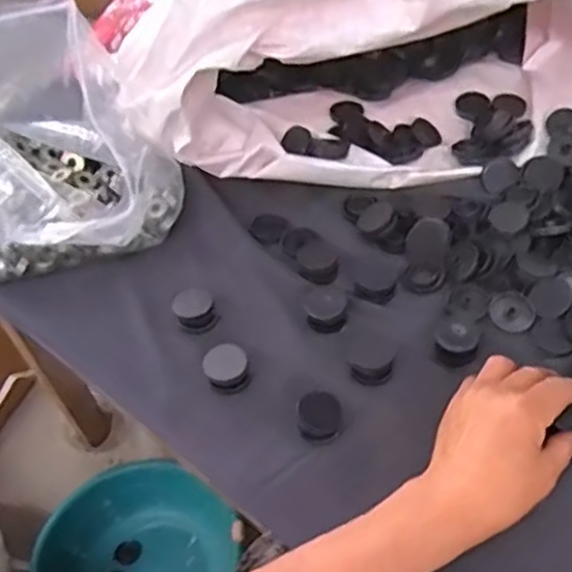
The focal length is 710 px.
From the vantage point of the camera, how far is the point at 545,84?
2.296 ft

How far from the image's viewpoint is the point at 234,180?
649 mm

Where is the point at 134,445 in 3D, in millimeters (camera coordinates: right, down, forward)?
(-226, 238, 1056)

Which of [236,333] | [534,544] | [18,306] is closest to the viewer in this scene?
[534,544]

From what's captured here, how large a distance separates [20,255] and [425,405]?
36.4 cm

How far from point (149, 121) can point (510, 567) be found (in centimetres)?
42.1

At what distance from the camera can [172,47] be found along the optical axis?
1.892 feet

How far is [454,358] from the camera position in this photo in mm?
519

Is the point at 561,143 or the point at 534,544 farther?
the point at 561,143

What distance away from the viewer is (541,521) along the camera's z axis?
0.426 meters

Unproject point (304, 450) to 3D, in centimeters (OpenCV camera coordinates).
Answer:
(1.3, 11.6, 49.2)

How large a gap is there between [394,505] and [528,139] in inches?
15.28

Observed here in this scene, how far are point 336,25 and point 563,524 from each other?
39.7cm

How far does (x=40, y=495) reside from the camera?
1.037 m

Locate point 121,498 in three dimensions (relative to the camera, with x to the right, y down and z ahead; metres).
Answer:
(-0.221, 0.288, 0.950)

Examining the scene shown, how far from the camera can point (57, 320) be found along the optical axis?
615 mm

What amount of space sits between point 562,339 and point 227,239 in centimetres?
29.0

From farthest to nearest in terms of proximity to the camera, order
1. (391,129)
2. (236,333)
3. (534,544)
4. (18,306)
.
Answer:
1. (391,129)
2. (18,306)
3. (236,333)
4. (534,544)

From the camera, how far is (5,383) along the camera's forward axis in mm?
1080

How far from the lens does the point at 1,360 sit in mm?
1040

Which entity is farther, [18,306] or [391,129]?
[391,129]

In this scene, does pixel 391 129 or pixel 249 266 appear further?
pixel 391 129

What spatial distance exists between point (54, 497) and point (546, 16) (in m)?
0.881
